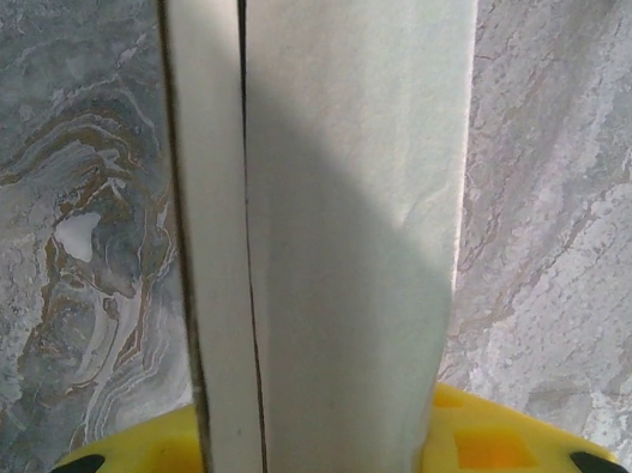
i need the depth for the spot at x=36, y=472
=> 8.6 inches
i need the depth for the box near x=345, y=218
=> 2.3 inches
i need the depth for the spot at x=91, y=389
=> 8.3 inches
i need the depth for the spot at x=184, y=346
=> 8.1 inches
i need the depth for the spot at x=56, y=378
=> 8.3 inches
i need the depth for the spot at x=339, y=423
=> 2.5 inches
